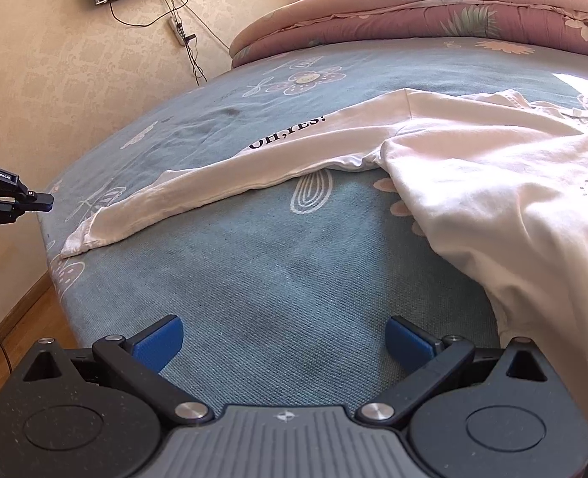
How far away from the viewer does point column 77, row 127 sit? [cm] 120.7 centimetres
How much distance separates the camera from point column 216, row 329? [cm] 18.7 centimetres
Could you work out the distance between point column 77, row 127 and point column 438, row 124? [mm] 1572 millimetres
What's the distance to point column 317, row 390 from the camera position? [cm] 14.1 centimetres
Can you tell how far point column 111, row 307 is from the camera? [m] 0.228 metres
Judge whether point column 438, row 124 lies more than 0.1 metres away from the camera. yes
